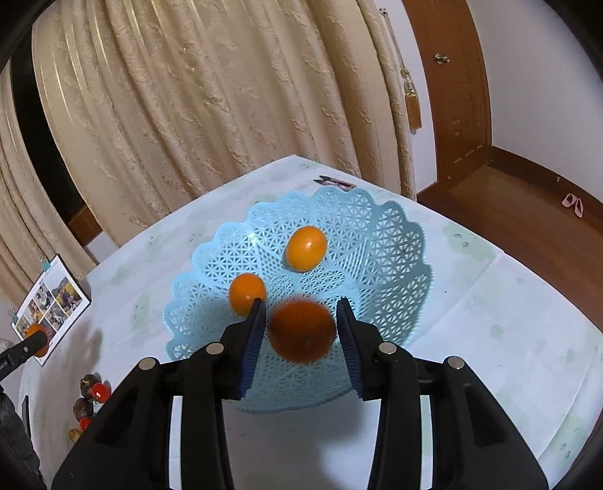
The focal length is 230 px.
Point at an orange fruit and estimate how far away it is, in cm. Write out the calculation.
Position in the image: (306, 247)
Edge pixels: (291, 267), (320, 230)
Size in pixels = √((320 − 291)² + (267 − 230)²) = 47 px
Actual size ≈ 4.3 cm
Distance from the camera = focal length × actual size / size in pixels = 230 × 4.3 / 47 = 21.0 cm
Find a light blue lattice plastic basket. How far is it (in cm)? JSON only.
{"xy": [373, 266], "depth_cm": 19.1}
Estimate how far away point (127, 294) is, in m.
0.318
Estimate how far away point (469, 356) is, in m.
0.114
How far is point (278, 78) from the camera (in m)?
0.574
